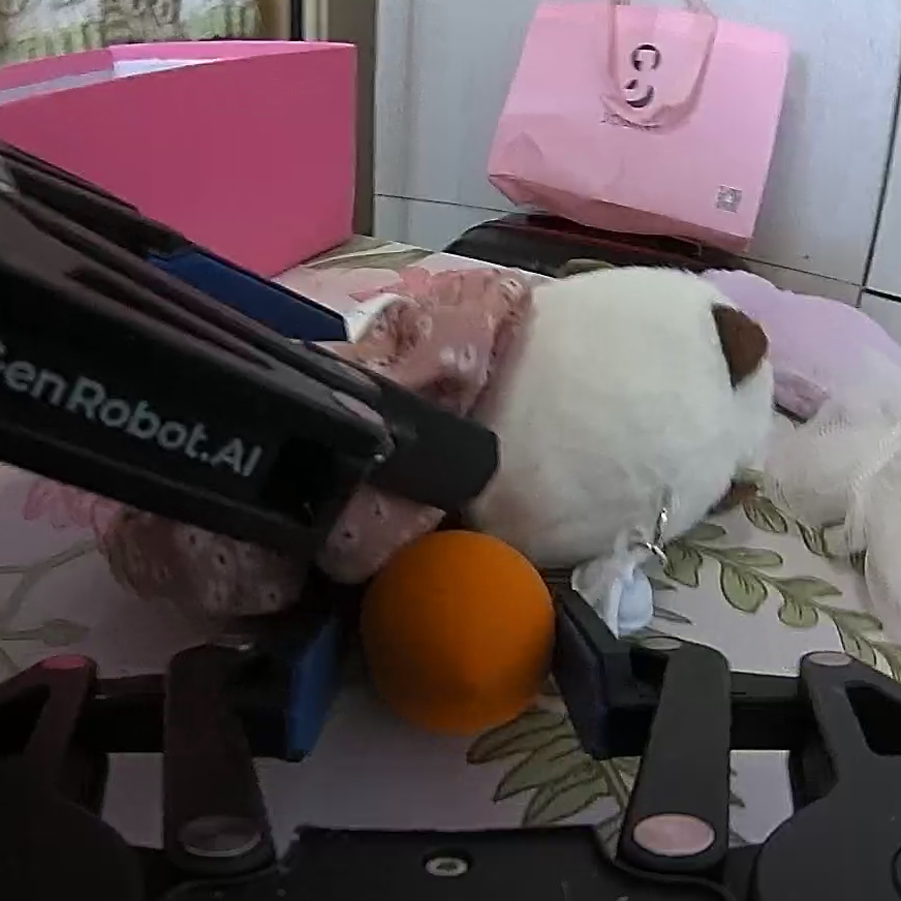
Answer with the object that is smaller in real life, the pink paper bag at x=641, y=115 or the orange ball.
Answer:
the orange ball
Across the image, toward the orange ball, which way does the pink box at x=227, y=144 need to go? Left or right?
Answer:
right
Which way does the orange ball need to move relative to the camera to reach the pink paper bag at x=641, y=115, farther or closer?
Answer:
farther
